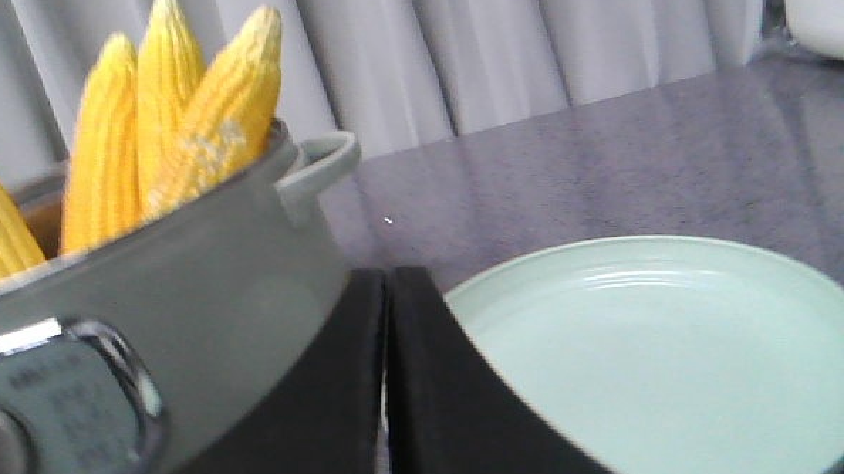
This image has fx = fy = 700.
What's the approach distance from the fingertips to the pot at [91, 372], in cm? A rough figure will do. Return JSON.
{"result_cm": 12}

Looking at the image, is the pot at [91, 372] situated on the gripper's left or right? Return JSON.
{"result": "left"}

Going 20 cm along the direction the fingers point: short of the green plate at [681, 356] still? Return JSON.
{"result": false}

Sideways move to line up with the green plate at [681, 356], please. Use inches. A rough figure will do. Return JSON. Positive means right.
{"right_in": 5}

